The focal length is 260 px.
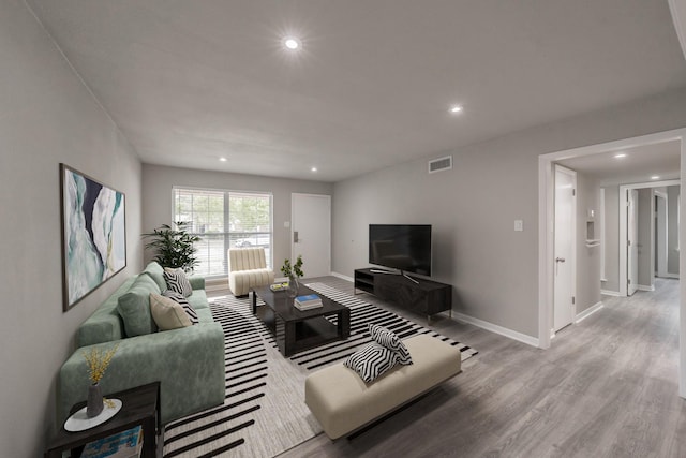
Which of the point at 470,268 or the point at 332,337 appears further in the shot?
the point at 470,268

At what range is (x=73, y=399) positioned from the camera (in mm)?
1476

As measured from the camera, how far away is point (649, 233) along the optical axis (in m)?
5.11

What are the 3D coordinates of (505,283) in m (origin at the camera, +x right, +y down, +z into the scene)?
(2.00, 0.67, 3.19)

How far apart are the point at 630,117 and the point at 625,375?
2323mm

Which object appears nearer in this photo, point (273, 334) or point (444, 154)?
point (273, 334)

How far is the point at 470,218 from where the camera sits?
11.7 ft

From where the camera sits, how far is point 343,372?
1.79 meters

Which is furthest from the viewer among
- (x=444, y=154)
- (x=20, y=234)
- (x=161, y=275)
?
(x=444, y=154)

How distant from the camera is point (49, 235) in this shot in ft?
4.78

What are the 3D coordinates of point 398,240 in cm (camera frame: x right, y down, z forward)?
(91, 20, 429)

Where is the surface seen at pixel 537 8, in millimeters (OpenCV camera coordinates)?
(980, -1113, 1305)

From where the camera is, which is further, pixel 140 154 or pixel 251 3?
pixel 140 154

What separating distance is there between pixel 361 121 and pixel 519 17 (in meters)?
1.60

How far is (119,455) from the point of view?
1.31m

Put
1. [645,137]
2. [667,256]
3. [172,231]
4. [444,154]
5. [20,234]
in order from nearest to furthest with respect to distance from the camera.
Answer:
1. [20,234]
2. [645,137]
3. [444,154]
4. [172,231]
5. [667,256]

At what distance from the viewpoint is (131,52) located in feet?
5.40

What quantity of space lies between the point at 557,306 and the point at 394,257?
7.16 feet

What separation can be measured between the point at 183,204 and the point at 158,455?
14.9ft

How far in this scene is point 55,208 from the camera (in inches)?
59.6

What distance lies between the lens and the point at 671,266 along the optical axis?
20.5 feet

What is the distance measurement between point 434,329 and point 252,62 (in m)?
3.41

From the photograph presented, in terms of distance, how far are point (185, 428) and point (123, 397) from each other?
535mm
